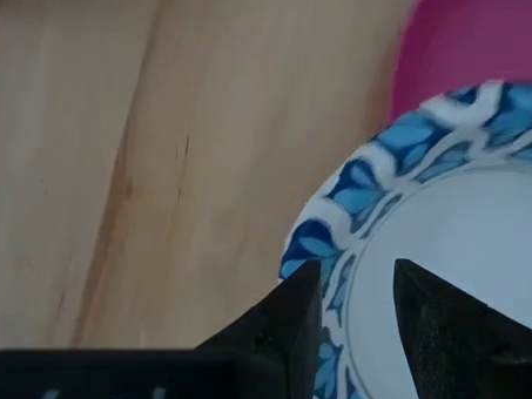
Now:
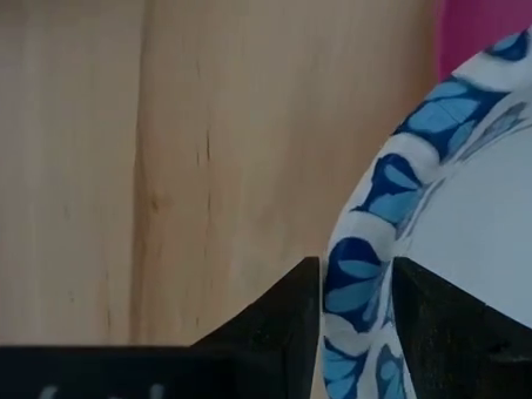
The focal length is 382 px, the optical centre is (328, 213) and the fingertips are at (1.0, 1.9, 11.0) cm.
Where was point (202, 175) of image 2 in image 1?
[177, 172]
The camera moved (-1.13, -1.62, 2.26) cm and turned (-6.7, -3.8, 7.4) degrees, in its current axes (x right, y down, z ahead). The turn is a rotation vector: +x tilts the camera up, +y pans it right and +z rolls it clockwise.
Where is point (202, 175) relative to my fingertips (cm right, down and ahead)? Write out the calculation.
Match in image 1: (177, 172)
Lens distortion: small
With the camera's turn undone = (177, 172) rotated by (6.7, 3.8, -7.4) degrees = (197, 146)
Shift in y = 146 - 175 = -29 px
Pixels from centre = 146 - 213 = -67 px
Depth = (focal length * move down - pixels from centre * move ahead) / shift = (382 * (-1.62) - (-67) * 2.26) / (-29) = (-618.84 - (-151.42)) / (-29) = -467.42 / (-29) = 16.1 cm
Right of the camera = (x - centre x) * depth / focal length = (202 - 328) * 16.1 / 382 = -5.3 cm
Down from the camera = (y - centre y) * depth / focal length = (175 - 213) * 16.1 / 382 = -1.6 cm
From the fingertips = (right, down, depth) - fingertips = (-5.3, -1.6, 16.1) - (1.0, 1.9, 11.0) = (-6.3, -3.5, 5.1) cm
If I closed now, would that point be between the fingertips? no
